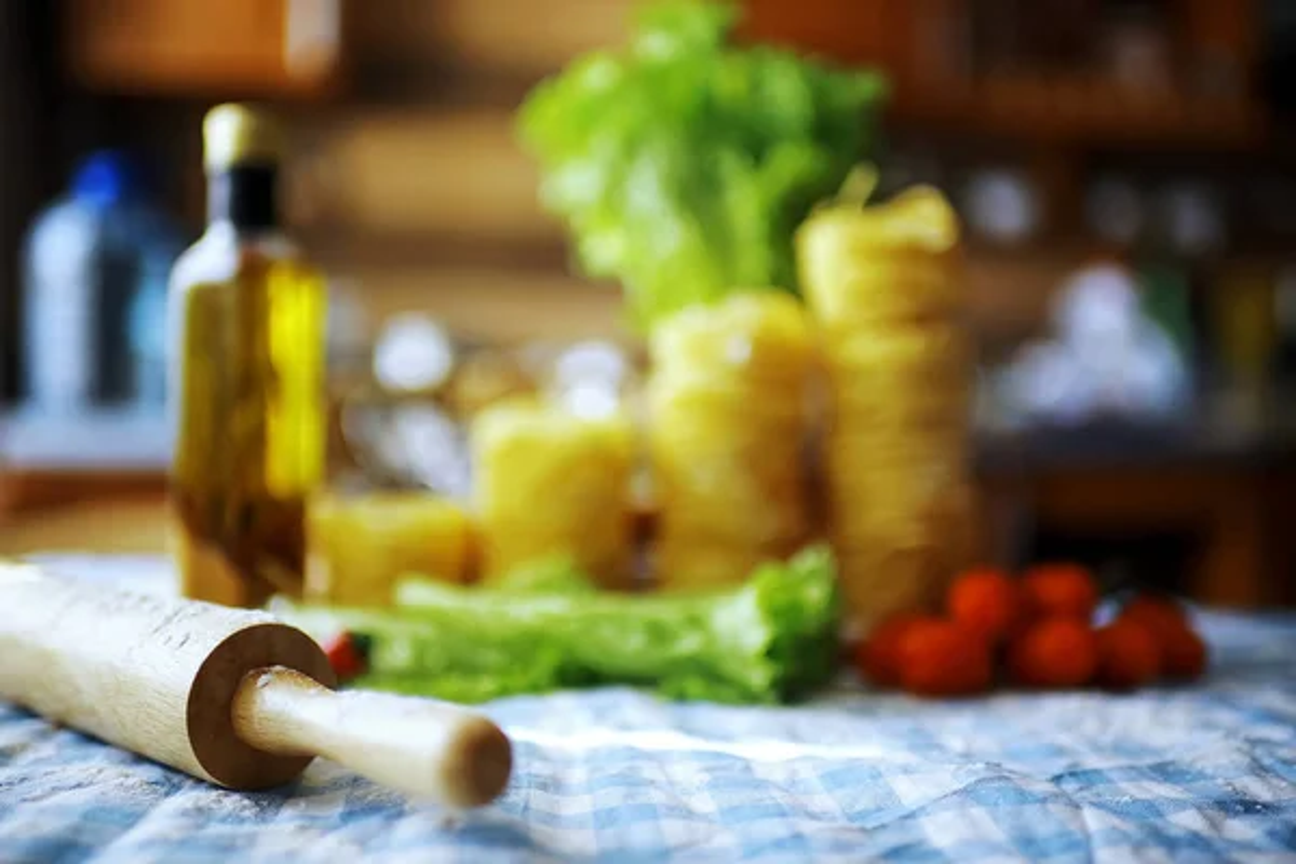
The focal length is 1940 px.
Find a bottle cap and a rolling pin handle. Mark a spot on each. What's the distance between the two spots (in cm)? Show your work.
Bottle cap: at (240, 137), depth ≈ 94.5 cm
Rolling pin handle: at (376, 735), depth ≈ 68.4 cm
Difference in the image plane ≈ 27.0 cm
Depth difference = 94.5 − 68.4 = 26.1 cm
Straight-line distance = √(difference in the image plane² + depth difference²) = √(27.0² + 26.1²) = 37.6 cm
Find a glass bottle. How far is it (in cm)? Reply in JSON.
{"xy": [243, 379], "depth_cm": 97.5}
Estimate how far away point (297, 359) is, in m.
1.006
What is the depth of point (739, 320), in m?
1.048
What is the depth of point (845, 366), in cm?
105.3
